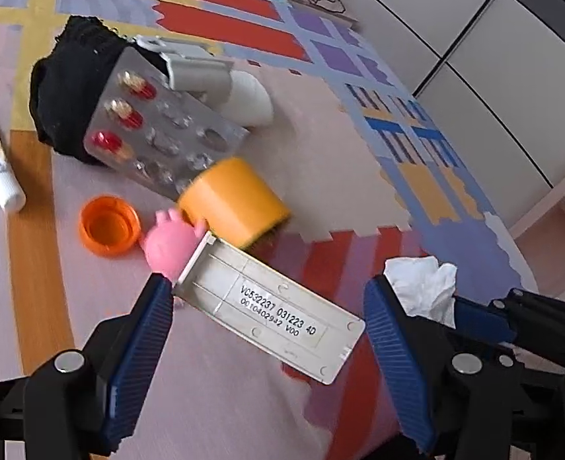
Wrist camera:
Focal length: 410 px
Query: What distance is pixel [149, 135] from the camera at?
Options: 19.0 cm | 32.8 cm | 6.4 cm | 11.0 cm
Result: 19.0 cm
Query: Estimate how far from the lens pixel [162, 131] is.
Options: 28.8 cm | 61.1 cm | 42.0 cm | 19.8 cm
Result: 19.8 cm
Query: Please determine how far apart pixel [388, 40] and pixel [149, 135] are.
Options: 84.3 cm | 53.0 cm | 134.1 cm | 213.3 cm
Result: 213.3 cm
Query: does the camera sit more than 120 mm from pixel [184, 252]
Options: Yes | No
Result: Yes
